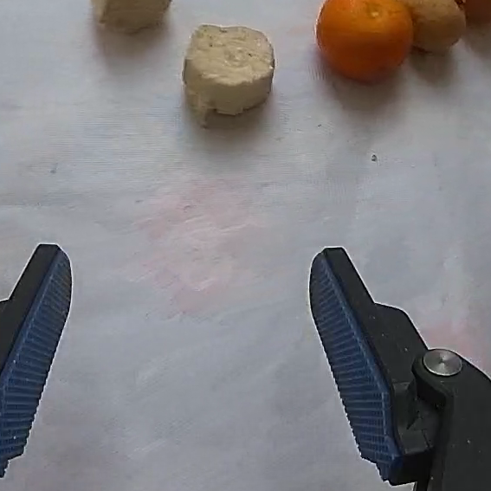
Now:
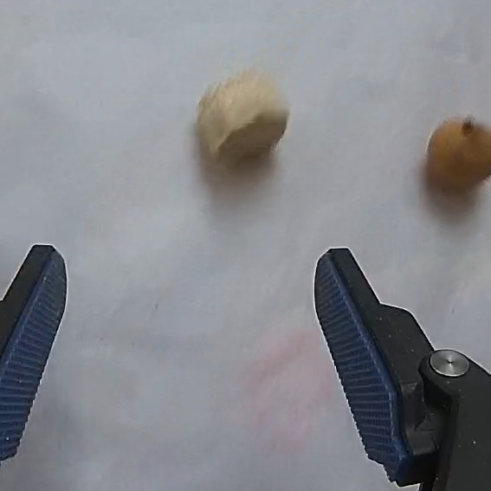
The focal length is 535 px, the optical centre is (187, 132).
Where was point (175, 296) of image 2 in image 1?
[75, 156]
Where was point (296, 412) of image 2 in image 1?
[202, 265]
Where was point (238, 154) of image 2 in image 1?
[131, 27]
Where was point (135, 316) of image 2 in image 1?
[38, 178]
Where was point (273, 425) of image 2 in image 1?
[178, 279]
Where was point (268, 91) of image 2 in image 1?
out of view
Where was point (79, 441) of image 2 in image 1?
out of view
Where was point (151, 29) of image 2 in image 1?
out of view
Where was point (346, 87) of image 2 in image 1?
out of view
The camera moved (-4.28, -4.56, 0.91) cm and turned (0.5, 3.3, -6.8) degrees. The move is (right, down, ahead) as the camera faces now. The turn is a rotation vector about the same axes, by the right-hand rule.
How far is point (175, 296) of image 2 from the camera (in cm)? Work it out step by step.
Match in image 1: (75, 156)
Lens distortion: too large to triangulate
Depth by eye ≈ 15.8 cm
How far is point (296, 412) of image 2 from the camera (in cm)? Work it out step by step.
Match in image 1: (202, 265)
Lens distortion: too large to triangulate
Depth by eye ≈ 14.6 cm
